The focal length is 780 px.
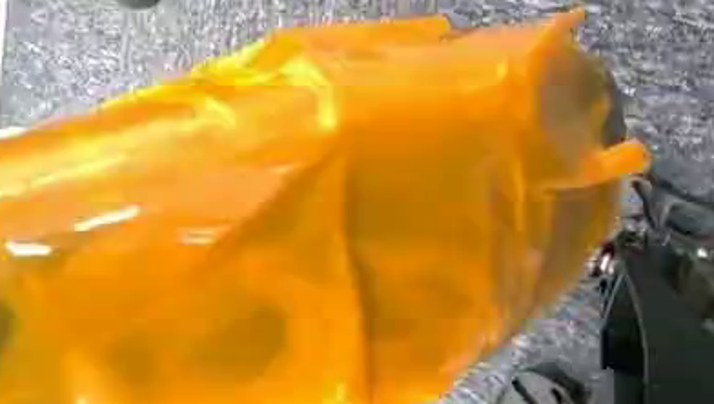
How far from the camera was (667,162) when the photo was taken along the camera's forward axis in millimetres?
557

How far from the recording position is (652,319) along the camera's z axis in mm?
401

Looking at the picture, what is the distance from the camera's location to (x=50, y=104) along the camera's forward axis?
104.8 centimetres

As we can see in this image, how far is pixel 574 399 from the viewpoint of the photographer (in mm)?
623
